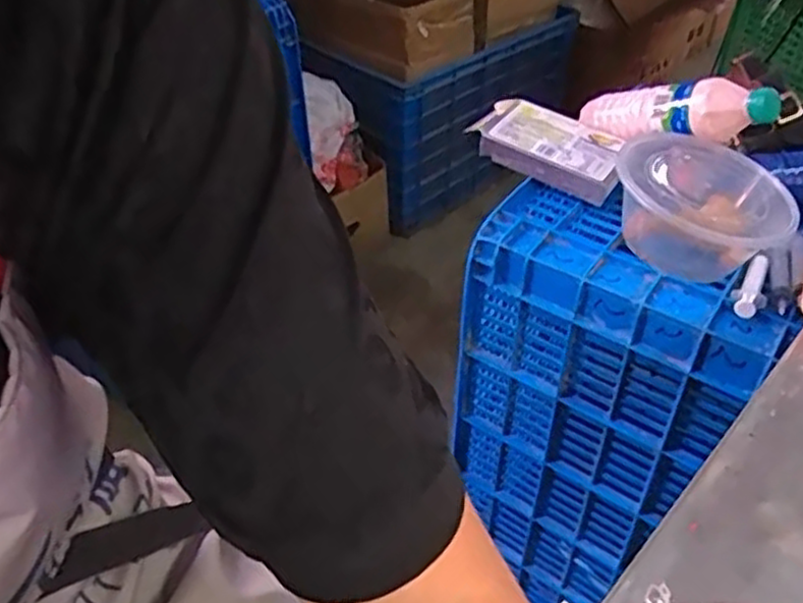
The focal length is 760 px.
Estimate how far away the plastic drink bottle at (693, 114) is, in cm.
79.3
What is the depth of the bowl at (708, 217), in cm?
72.4
